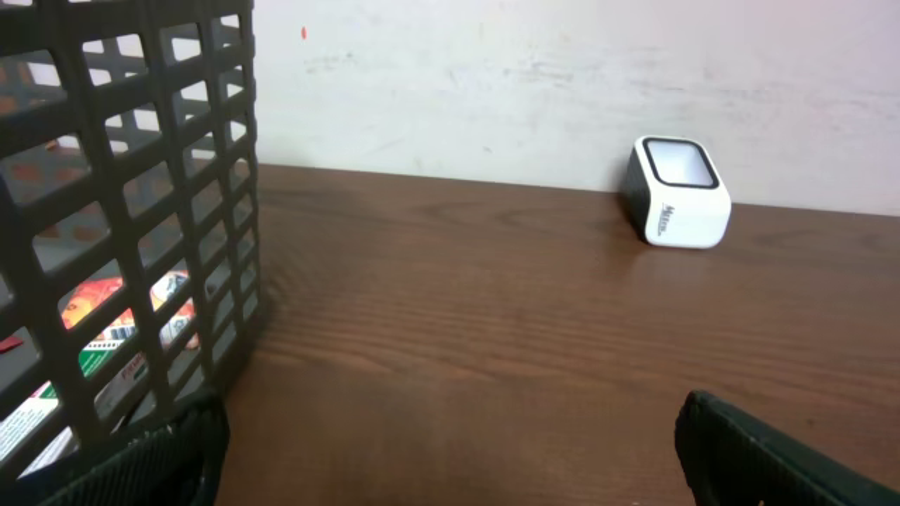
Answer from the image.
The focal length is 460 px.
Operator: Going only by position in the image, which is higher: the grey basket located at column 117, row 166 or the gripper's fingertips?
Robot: The grey basket located at column 117, row 166
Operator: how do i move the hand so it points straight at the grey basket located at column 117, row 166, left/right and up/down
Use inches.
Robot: Left 4.4 inches / up 1.3 inches
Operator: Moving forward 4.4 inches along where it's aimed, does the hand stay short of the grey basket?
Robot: No
